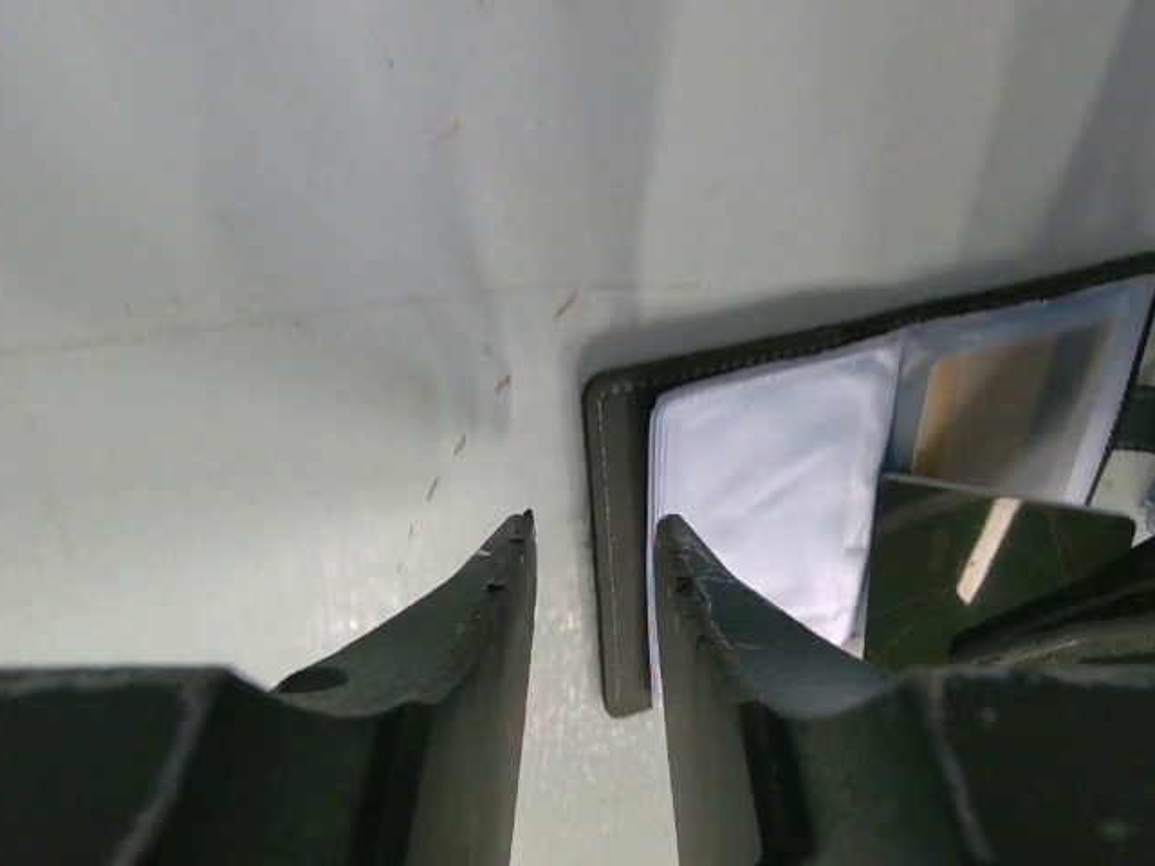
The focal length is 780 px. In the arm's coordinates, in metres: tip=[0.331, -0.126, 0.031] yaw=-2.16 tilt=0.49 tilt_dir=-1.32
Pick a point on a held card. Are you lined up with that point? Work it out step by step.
Held card: pixel (986, 561)
Where the gripper would land: (559, 475)
Offset right in the picture: about 0.102 m
Offset up in the picture: about -0.033 m
Picture right, in the arm's axes = (cos(yaw), sin(yaw)) = (cos(-2.16), sin(-2.16)) = (-0.556, -0.831)
Picture up, in the arm's axes = (-sin(yaw), cos(yaw)) = (0.831, -0.556)
Move = offset right * picture right + offset up * picture up = 0.102 * (-0.556, -0.831) + (-0.033) * (0.831, -0.556) = (-0.084, -0.066) m
Goal = tip + move = (0.331, -0.126) + (-0.084, -0.066) = (0.247, -0.192) m
Length of the move = sqrt((-0.084)^2 + (-0.066)^2) = 0.107 m
Lined up (within 0.02 m)? 0.107 >= 0.02, so no
